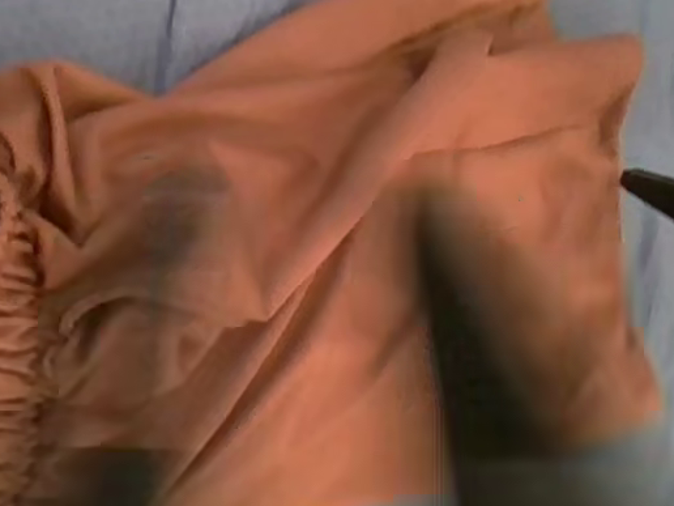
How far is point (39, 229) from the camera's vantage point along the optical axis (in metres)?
0.273

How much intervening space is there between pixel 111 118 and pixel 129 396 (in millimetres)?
102

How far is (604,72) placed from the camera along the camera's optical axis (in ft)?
1.583

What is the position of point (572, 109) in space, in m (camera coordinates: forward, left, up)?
(0.489, -0.128, 0.080)

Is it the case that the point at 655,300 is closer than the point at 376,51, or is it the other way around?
the point at 376,51

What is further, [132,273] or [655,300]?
[655,300]

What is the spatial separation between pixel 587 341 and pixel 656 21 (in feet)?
0.711

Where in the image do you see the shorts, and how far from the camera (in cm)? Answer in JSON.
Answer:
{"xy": [278, 330], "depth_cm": 35.8}

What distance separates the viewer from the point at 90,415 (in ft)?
0.928

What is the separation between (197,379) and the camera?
323 millimetres

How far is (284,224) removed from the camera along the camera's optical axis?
34.0cm

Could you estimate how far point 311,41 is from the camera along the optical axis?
1.250 feet

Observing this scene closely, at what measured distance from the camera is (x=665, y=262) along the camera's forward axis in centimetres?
62.1

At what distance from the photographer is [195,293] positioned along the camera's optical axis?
290 millimetres

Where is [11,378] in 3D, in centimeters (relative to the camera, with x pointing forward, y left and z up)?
(26.0, 10.4, -4.0)

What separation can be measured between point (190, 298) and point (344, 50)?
6.19 inches

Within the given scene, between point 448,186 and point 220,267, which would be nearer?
point 220,267

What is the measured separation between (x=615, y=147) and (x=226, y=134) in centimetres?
27.9
